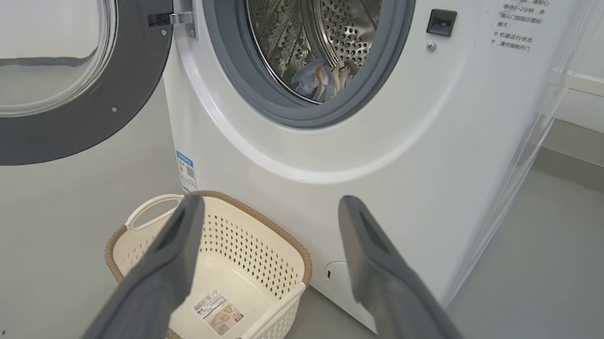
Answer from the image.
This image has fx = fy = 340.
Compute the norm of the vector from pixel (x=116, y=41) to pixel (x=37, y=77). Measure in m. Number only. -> 0.114
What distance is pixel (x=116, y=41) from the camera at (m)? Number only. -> 0.445
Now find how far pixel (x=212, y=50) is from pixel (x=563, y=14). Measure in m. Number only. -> 0.429
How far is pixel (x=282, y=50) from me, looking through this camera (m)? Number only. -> 0.617
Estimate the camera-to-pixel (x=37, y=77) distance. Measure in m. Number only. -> 0.398
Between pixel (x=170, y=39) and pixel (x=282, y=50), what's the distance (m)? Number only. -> 0.205
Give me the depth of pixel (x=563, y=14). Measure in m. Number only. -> 0.239
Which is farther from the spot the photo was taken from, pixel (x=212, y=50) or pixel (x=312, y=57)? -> pixel (x=312, y=57)
